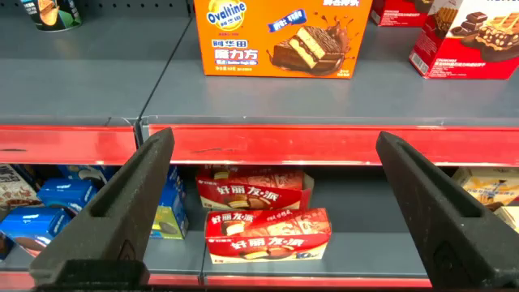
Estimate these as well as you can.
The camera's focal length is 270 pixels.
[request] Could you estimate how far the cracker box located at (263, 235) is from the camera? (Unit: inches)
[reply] 19.7 inches
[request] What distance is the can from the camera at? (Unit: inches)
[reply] 15.9 inches
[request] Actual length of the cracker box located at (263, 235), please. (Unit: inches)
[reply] 9.2 inches
